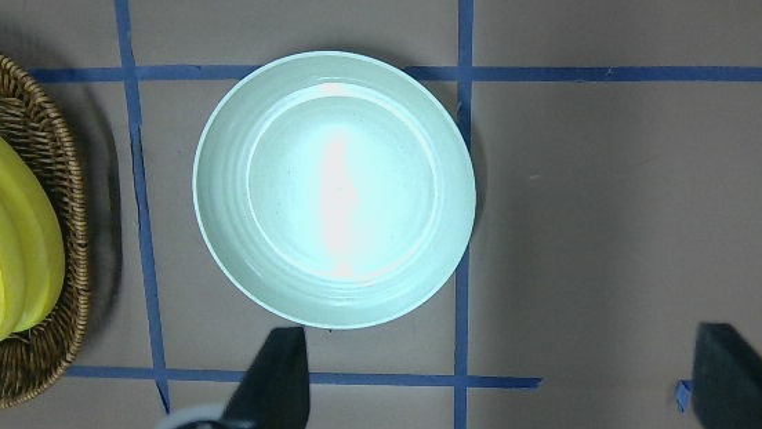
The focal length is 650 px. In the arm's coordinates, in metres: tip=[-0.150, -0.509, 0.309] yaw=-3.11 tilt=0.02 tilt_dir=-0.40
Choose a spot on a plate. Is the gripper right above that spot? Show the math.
Plate: pixel (336, 181)
Spot straight below the gripper: (487, 155)
Gap right in the picture ≈ -0.109 m
Gap up in the picture ≈ -0.017 m
Picture right, in the arm's axes = (cos(yaw), sin(yaw)) = (cos(-3.11), sin(-3.11)) = (-1.000, -0.032)
Picture up, in the arm's axes = (-sin(yaw), cos(yaw)) = (0.032, -1.000)
Move = gap right × picture right + gap up × picture up = -0.109 × (-1.000, -0.032) + (-0.017) × (0.032, -1.000) = (0.108, 0.020) m
New position = tip + move = (-0.150, -0.509) + (0.108, 0.020) = (-0.042, -0.489) m
Distance to move = √(0.108² + 0.020²) = 0.110 m
Lined up (within 0.02 m)? 0.110 ≥ 0.02, so no
